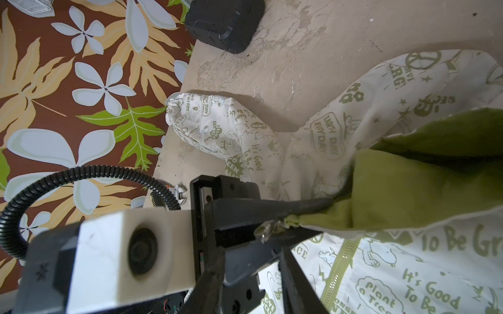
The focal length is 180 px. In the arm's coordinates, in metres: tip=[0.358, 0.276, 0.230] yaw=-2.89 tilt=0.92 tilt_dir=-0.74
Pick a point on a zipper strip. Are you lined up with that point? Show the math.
Zipper strip: at (343, 257)
Going straight down, the gripper lands at: (268, 250)
Offset right in the picture ≈ 0.008 m
Offset up in the picture ≈ -0.037 m
Picture right, in the arm's axes = (cos(yaw), sin(yaw)) = (cos(-2.89), sin(-2.89)) = (-0.969, -0.249)
Picture up, in the arm's axes = (-sin(yaw), cos(yaw)) = (0.249, -0.969)
Move = offset right * picture right + offset up * picture up = 0.008 * (-0.969, -0.249) + (-0.037) * (0.249, -0.969) = (-0.017, 0.034) m
Goal = tip + move = (0.358, 0.276) + (-0.017, 0.034) = (0.341, 0.310) m
Length of the move = sqrt((-0.017)^2 + 0.034^2) = 0.038 m
Lined up (within 0.02 m)? 0.038 >= 0.02, so no
